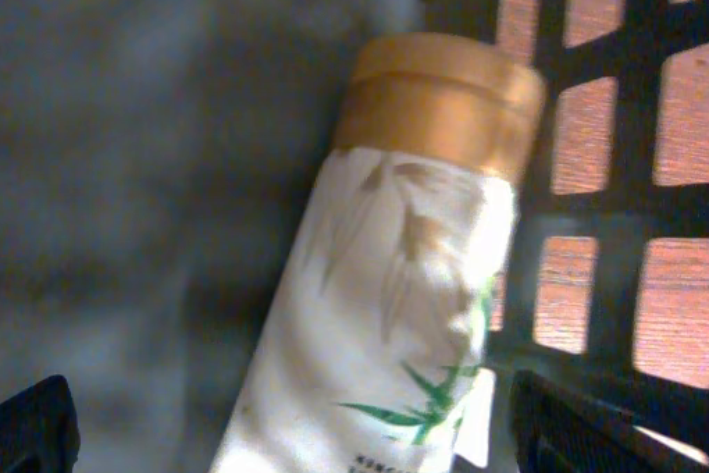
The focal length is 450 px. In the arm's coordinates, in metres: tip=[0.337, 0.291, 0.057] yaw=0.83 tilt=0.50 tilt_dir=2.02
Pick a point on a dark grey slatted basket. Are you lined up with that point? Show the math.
Dark grey slatted basket: at (636, 212)
Spot straight below the gripper: (287, 395)
Offset right in the image ≈ 0.065 m
Offset up in the image ≈ 0.040 m
Image right, in the arm's axes = (cos(yaw), sin(yaw)) = (cos(0.83), sin(0.83)) = (0.675, 0.738)
Image up, in the arm's axes = (-sin(yaw), cos(yaw)) = (-0.738, 0.675)
Move = offset right × image right + offset up × image up = 0.065 × (0.675, 0.738) + 0.040 × (-0.738, 0.675) = (0.014, 0.075) m
Goal = tip + move = (0.337, 0.291) + (0.014, 0.075) = (0.351, 0.366) m
Length of the move = √(0.014² + 0.075²) = 0.076 m
Lined up (within 0.02 m)? 0.076 ≥ 0.02, so no
